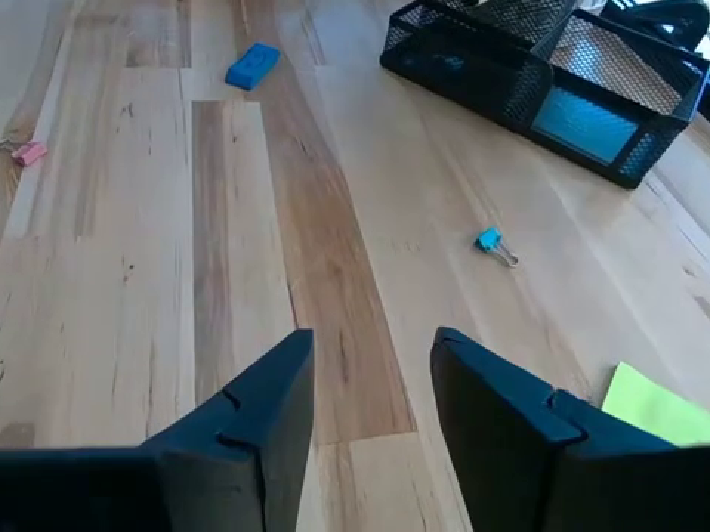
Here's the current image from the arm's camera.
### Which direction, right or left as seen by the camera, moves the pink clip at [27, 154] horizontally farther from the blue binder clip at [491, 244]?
left

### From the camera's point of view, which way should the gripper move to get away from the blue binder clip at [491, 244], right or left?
left

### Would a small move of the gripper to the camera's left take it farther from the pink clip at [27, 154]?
no

